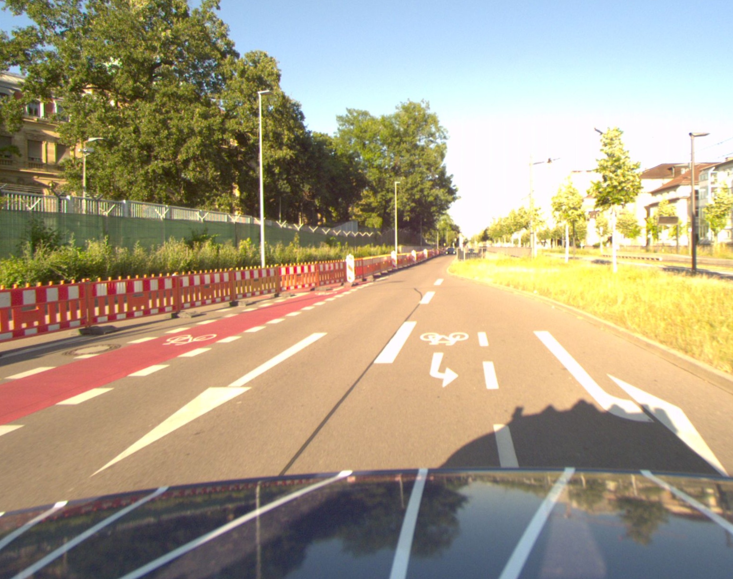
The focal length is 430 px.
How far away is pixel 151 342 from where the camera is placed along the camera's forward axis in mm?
9151

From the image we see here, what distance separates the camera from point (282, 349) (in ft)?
25.7

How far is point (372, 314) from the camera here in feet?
36.5

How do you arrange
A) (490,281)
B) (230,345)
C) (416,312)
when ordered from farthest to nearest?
(490,281)
(416,312)
(230,345)

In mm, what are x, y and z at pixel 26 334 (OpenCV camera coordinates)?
(-6963, 882, 10248)

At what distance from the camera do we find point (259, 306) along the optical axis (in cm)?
1417

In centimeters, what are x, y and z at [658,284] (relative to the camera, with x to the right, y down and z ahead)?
(872, -10, 1182)

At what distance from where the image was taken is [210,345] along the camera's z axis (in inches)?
335

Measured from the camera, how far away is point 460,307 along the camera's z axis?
11.3 metres

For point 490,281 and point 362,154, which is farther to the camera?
point 362,154

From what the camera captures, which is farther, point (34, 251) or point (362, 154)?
point (362, 154)

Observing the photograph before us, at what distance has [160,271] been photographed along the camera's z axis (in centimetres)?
1665

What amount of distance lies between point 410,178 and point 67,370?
53525mm

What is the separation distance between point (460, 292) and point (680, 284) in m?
6.70

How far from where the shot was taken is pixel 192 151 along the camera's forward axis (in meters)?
29.1

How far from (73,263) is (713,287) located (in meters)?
17.5

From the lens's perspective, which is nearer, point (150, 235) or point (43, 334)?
point (43, 334)

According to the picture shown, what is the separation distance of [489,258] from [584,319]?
73.4 feet

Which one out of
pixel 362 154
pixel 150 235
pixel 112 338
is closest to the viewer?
pixel 112 338

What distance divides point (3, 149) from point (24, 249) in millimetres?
38906

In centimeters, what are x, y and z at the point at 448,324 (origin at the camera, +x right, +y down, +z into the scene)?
(180, 74, 905)

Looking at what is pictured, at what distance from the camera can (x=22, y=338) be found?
8718mm

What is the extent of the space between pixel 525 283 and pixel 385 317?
21.6 feet
